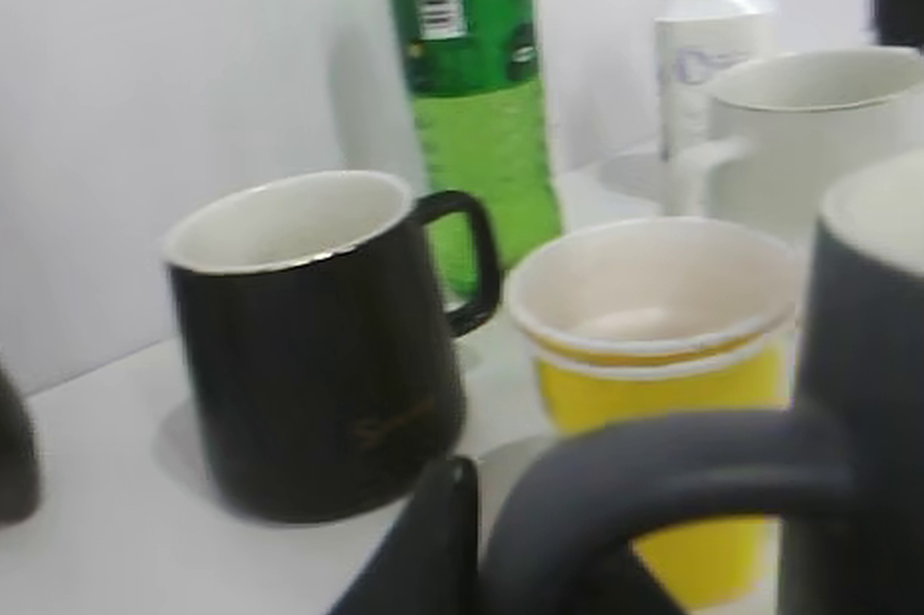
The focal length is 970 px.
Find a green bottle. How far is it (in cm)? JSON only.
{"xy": [468, 46], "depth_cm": 38.7}
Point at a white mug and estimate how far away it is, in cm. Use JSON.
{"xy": [815, 151], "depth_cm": 34.0}
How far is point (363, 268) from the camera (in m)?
0.284
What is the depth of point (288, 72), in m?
0.459
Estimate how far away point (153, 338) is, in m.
0.451
